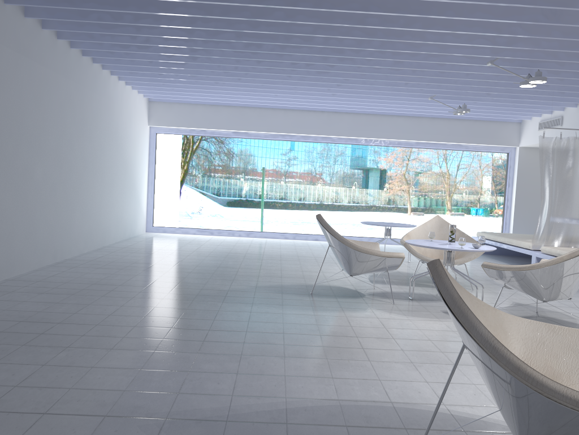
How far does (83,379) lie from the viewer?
243 cm

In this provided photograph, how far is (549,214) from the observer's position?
265 inches

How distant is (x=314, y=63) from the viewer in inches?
244

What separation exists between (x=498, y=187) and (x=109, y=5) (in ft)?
31.0

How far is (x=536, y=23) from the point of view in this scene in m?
4.17

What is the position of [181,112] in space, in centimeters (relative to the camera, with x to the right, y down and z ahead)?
(-200, -195, 933)

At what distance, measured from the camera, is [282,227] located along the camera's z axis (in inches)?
444

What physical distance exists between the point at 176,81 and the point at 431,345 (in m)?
5.77

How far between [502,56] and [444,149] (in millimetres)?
4515

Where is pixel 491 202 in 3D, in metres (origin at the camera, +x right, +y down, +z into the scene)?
(4.56, -0.34, 11.35)

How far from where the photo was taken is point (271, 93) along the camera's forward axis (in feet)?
26.0

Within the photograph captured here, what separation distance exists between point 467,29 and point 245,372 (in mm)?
3604

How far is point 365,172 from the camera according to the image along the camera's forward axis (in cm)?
1125

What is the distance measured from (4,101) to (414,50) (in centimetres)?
396

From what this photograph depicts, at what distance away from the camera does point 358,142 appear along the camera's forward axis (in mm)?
9571

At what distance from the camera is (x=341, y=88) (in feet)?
23.8

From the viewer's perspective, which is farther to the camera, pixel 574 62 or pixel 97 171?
pixel 97 171

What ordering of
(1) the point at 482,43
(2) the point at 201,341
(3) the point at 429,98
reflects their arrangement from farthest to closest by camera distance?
(3) the point at 429,98 → (1) the point at 482,43 → (2) the point at 201,341

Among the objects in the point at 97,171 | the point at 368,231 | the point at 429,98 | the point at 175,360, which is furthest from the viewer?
the point at 368,231

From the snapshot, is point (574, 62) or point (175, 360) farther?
point (574, 62)

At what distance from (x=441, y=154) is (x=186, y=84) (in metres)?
6.23

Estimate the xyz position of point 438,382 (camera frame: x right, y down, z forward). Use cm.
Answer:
(79, 87, 266)

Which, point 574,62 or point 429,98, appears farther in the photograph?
point 429,98
